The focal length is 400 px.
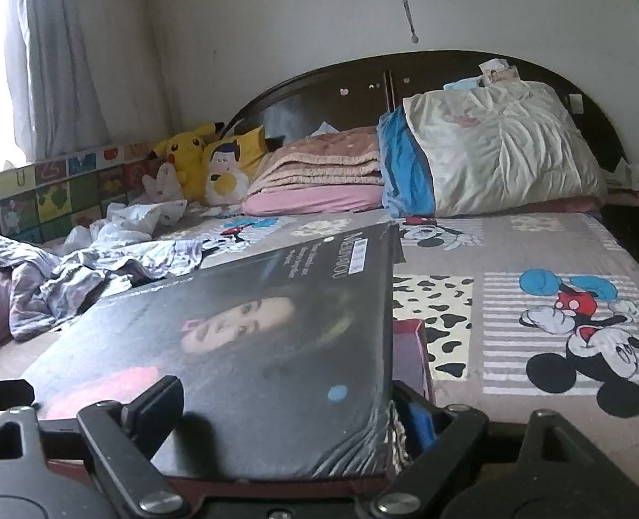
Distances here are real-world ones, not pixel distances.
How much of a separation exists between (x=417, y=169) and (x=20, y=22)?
1618 millimetres

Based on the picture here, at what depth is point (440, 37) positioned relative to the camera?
4.897 ft

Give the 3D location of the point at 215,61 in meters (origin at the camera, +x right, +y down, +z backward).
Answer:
(-0.521, -1.057, -1.884)

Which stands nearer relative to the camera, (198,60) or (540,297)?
(540,297)

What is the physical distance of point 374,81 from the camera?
1602 mm

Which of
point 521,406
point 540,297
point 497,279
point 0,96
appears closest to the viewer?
point 521,406

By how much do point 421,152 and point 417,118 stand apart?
175 mm

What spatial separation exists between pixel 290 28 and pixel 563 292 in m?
1.707

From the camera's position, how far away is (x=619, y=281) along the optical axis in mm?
559

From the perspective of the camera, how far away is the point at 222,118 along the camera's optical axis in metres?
1.983

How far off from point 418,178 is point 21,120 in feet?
4.777

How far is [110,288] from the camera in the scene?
0.789 meters

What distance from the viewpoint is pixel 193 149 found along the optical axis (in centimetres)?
187.5

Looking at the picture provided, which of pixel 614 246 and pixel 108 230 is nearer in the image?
pixel 614 246

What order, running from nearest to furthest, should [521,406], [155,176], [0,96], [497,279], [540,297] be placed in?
[521,406] < [540,297] < [497,279] < [0,96] < [155,176]

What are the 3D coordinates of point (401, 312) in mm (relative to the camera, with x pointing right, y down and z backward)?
(120, 76, -576)

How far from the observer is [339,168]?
1.336 m

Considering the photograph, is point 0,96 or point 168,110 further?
point 168,110

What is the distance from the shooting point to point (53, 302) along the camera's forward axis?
0.760 metres

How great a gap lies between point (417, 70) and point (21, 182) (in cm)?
164.2

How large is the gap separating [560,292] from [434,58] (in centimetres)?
129.6

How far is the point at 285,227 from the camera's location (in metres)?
1.186

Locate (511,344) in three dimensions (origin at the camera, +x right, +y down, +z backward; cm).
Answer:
(24.2, 10.0, -45.3)
